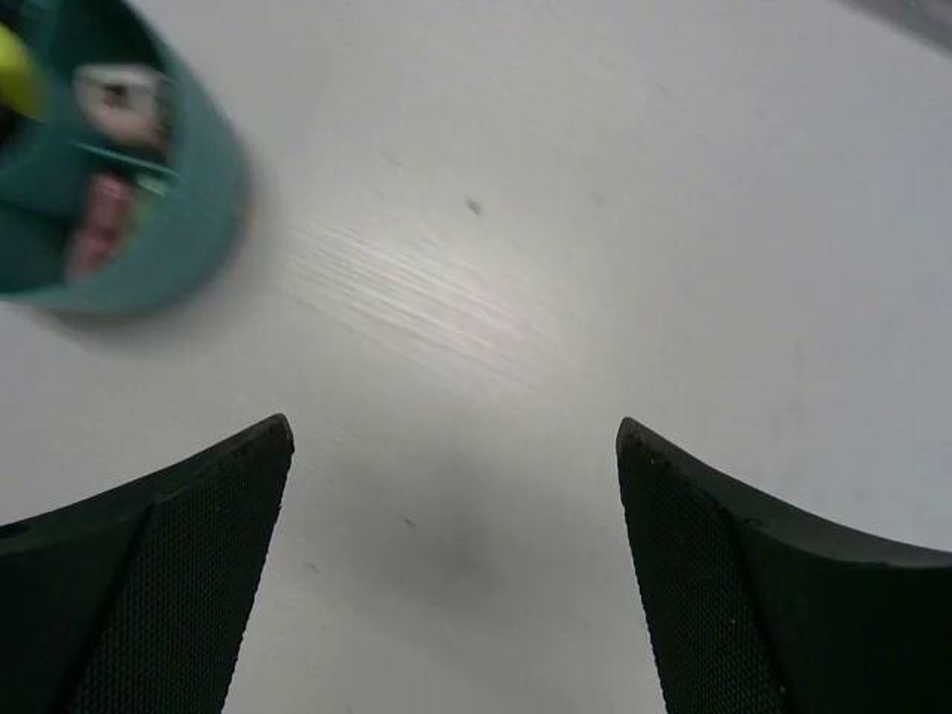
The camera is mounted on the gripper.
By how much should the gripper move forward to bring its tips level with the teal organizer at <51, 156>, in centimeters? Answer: 13.0 centimeters.
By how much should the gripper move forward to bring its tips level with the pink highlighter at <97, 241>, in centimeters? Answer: 13.1 centimeters.
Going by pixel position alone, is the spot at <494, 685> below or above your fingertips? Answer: Below.
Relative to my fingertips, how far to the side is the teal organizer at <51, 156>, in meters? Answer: Left: 0.167 meters.
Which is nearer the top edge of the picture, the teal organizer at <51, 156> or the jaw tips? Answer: The teal organizer at <51, 156>.
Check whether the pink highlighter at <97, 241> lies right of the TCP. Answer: No.
